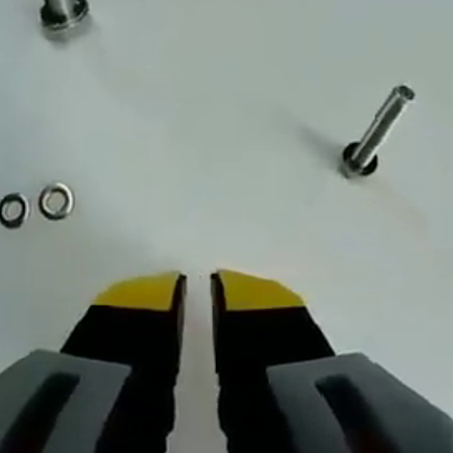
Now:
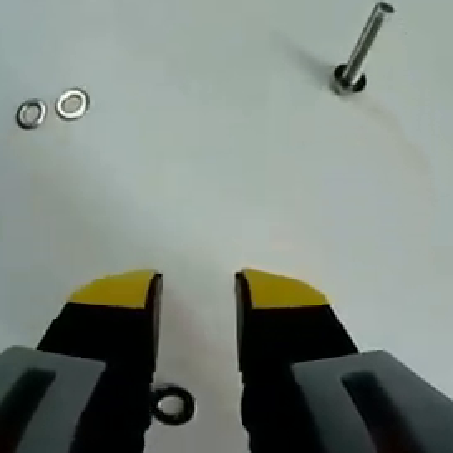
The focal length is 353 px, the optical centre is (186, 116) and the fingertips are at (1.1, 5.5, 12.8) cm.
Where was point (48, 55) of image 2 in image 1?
[29, 139]
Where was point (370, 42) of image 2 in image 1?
[386, 126]
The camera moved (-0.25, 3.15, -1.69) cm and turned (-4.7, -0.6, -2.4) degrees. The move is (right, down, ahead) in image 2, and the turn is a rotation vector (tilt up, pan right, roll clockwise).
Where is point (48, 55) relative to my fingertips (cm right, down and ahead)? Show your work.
Same point in image 1: (29, 139)
Lens distortion: too large to triangulate
Estimated depth: about 20.3 cm
Right of the camera: about -8.5 cm
Down from the camera: about -3.8 cm
Offset = (right, down, depth) - fingertips = (-8.5, -3.8, 20.3) - (1.1, 5.5, 12.8) = (-9.6, -9.3, 7.5) cm
Between the fingers? no
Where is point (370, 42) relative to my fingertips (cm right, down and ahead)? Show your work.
Same point in image 1: (386, 126)
Lens distortion: too large to triangulate
Estimated depth: about 14.5 cm
Right of the camera: about 8.6 cm
Down from the camera: about -3.5 cm
Offset = (right, down, depth) - fingertips = (8.6, -3.5, 14.5) - (1.1, 5.5, 12.8) = (7.5, -9.0, 1.7) cm
Between the fingers? no
